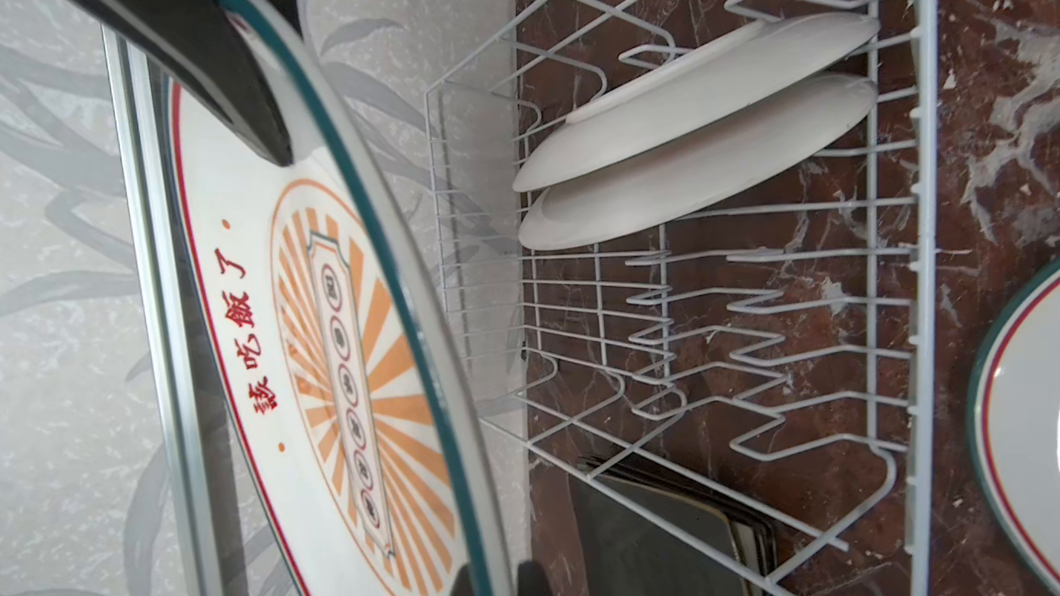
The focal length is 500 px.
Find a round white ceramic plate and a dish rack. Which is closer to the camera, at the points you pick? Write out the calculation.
Round white ceramic plate: pixel (701, 168), depth ≈ 21.1 cm
Dish rack: pixel (691, 329), depth ≈ 41.2 cm
Depths: 21.1 < 41.2
Closer to the camera: round white ceramic plate
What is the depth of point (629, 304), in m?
0.47
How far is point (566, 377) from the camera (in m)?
0.58
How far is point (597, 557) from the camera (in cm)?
49.6
